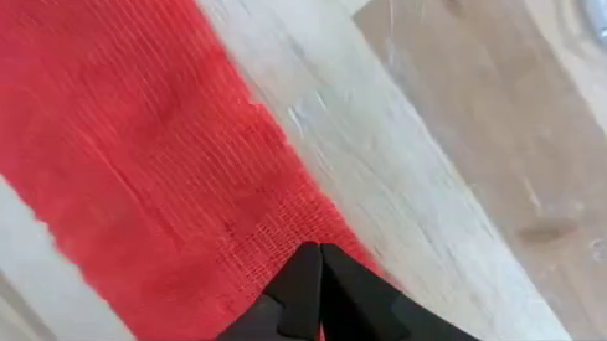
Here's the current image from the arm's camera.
sideways offset of the red cloth at (70,58) from fingertips (inches; use signs: + is right): -3.4
fingertips to the red cloth at (70,58) along approach axis (inches): 2.0
